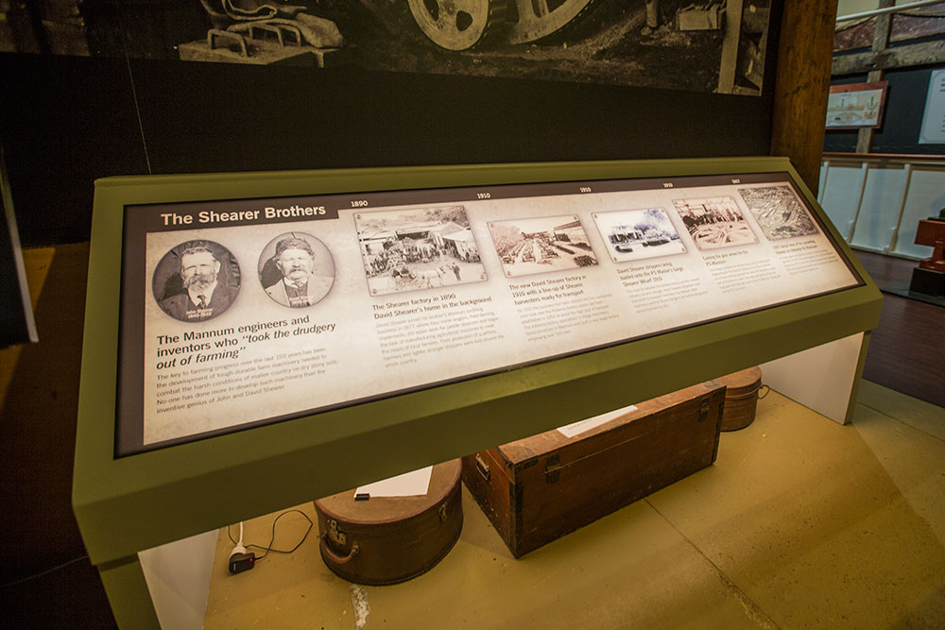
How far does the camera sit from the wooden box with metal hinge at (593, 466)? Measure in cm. 160.7 centimeters.
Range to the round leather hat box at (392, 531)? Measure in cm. 143.0 centimeters.
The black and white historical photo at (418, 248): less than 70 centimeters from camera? No.
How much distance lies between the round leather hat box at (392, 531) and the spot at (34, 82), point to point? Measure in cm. 127.0 centimeters.
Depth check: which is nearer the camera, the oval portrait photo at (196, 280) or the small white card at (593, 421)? The oval portrait photo.
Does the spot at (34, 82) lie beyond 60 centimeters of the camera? Yes.
